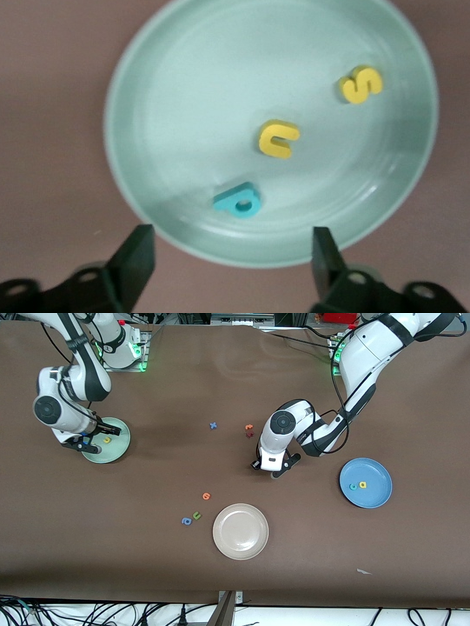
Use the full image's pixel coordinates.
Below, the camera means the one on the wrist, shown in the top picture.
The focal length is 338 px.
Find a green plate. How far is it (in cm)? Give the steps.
Location: (152, 81)
Opposite edges: (113, 173), (429, 59)
Span in the image = √((429 − 113)² + (173 − 59)²) = 336 px
Real span ≈ 19.5 cm
Distance = focal length × real span / span in the image = 338 × 19.5 / 336 = 19.6 cm
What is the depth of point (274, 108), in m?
0.217
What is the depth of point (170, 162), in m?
0.222
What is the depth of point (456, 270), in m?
0.299
